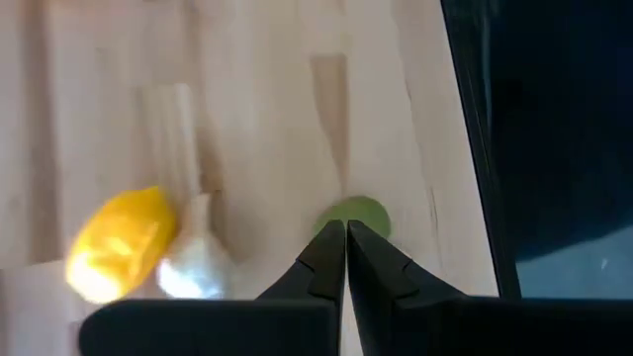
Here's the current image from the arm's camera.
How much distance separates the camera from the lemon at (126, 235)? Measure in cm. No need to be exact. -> 17 cm
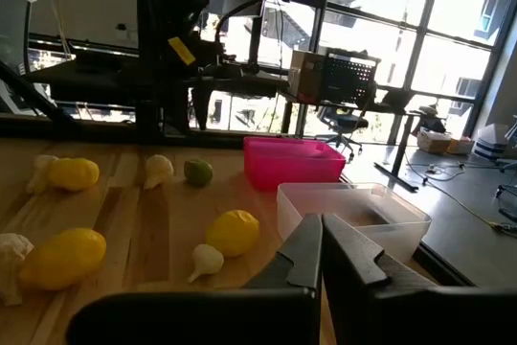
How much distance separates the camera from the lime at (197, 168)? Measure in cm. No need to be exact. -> 53 cm
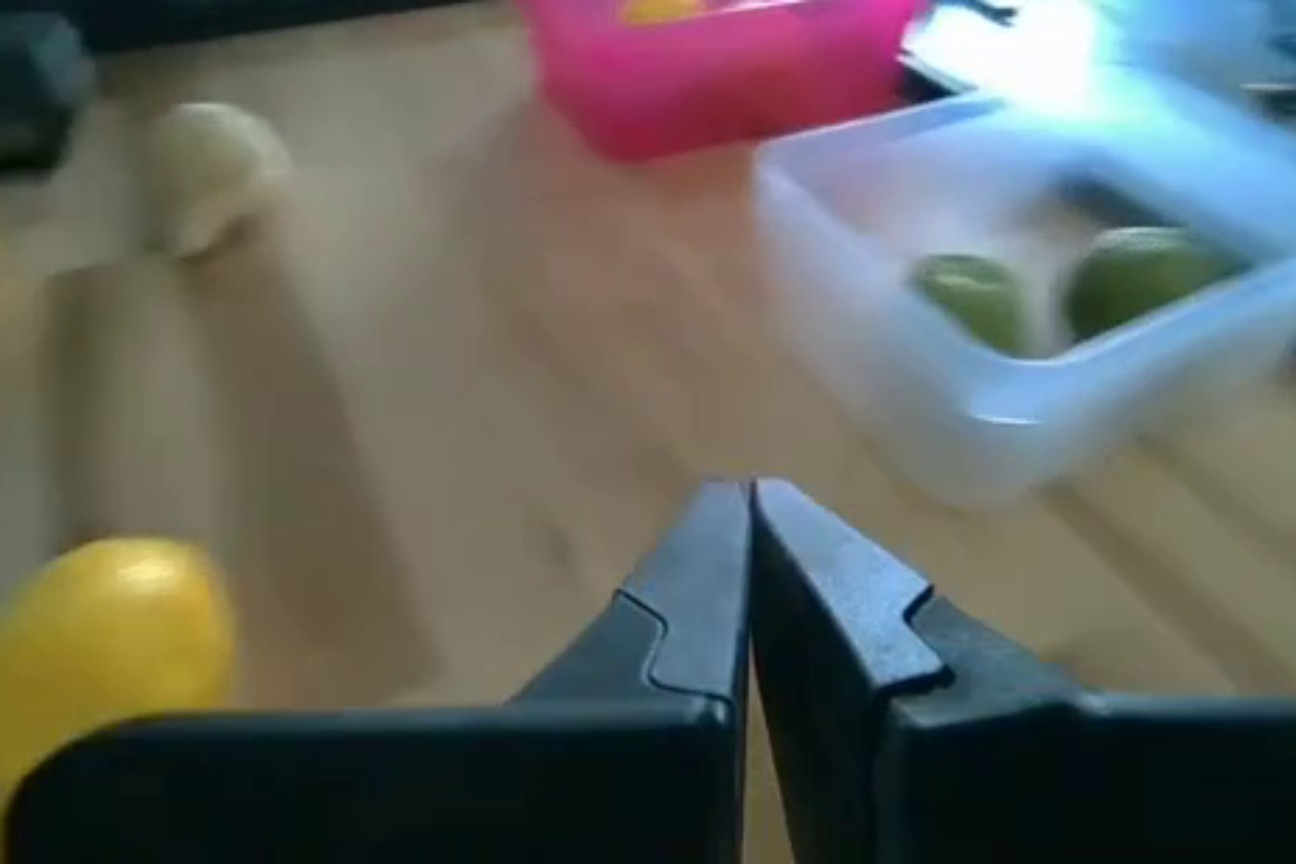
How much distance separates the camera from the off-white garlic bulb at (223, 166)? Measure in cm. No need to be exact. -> 36 cm
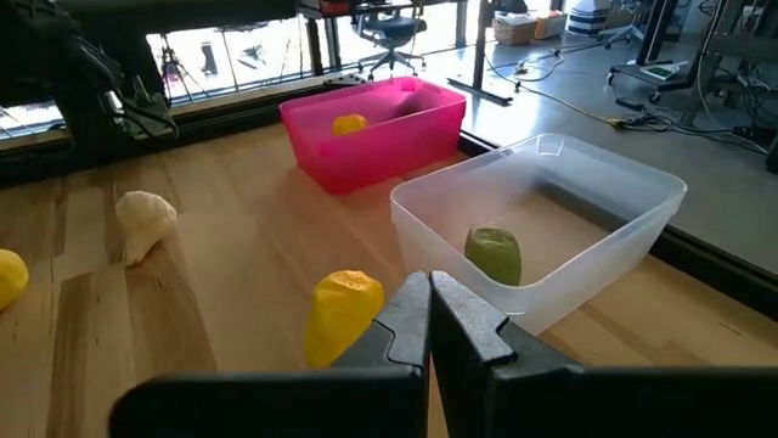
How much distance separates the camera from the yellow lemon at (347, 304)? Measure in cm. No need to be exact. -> 22 cm
